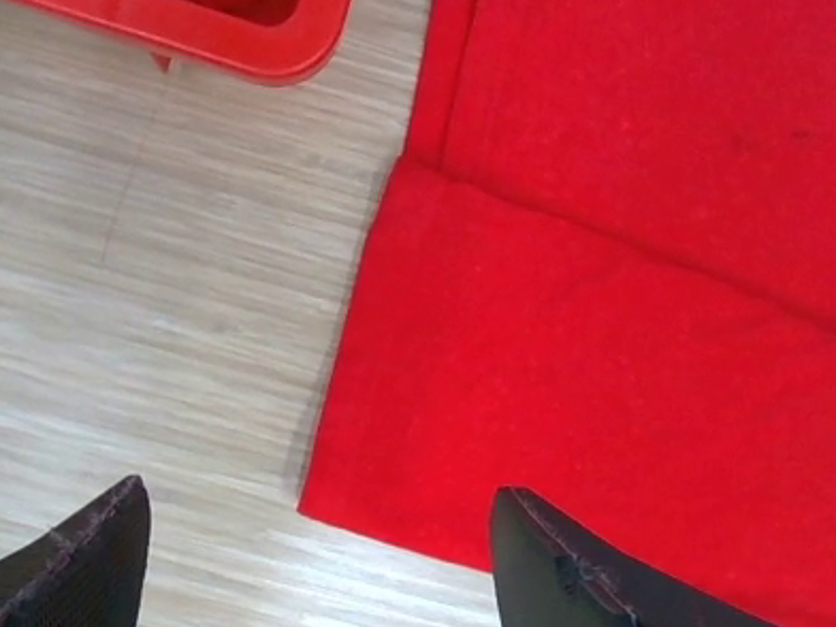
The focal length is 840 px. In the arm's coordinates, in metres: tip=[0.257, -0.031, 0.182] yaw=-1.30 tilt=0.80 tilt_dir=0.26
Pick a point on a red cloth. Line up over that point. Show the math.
Red cloth: at (692, 284)
Going straight down, the gripper lands at: (323, 409)
Error right in the picture ≈ 0.140 m
Error up in the picture ≈ 0.047 m
Picture right, in the arm's axes = (cos(yaw), sin(yaw)) = (cos(-1.30), sin(-1.30)) = (0.267, -0.964)
Picture up, in the arm's axes = (-sin(yaw), cos(yaw)) = (0.964, 0.267)
Move = error right × picture right + error up × picture up = 0.140 × (0.267, -0.964) + 0.047 × (0.964, 0.267) = (0.083, -0.122) m
Goal = tip + move = (0.257, -0.031) + (0.083, -0.122) = (0.340, -0.153) m
Distance to move = √(0.083² + (-0.122)²) = 0.148 m
Lined up to begin with (within 0.02 m)? 0.148 ≥ 0.02, so no
